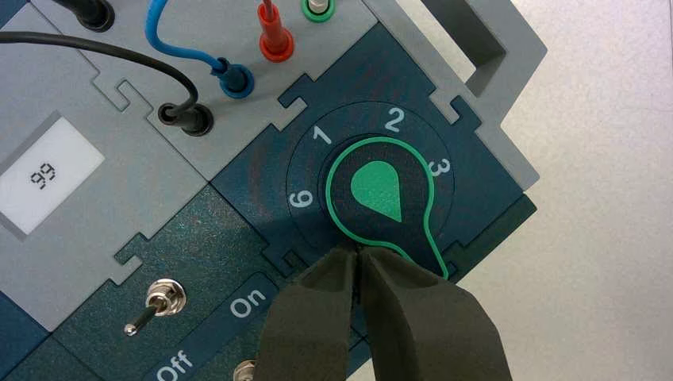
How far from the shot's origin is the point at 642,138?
228 mm

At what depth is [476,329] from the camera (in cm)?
6.2

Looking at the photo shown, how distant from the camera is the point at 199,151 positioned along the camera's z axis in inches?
5.24

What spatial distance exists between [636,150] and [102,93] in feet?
1.027

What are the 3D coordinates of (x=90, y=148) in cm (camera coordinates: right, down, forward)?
(-9.6, -1.7, 13.2)

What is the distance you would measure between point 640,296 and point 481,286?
117mm

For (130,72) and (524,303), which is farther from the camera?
(524,303)

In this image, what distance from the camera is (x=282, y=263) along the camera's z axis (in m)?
0.139

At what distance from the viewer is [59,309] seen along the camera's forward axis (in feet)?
0.451

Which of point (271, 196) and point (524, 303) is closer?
point (271, 196)

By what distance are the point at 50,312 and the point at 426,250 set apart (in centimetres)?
15.5

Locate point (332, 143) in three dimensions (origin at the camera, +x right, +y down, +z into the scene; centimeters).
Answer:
(0.0, -1.9, 13.5)

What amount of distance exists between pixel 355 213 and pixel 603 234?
21.2cm

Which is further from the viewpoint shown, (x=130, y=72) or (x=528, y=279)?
(x=528, y=279)

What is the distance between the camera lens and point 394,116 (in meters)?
0.135

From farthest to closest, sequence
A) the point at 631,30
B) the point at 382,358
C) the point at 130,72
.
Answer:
1. the point at 631,30
2. the point at 130,72
3. the point at 382,358

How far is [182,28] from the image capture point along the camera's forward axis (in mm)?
128

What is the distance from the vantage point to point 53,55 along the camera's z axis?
0.127 metres

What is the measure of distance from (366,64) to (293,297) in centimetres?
9.8

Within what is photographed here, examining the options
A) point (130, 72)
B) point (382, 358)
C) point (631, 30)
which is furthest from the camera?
point (631, 30)

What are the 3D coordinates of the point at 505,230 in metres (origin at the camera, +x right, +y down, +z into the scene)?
(0.073, 0.017, 0.143)

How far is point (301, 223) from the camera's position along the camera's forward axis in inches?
5.43

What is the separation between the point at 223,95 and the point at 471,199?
10.9cm
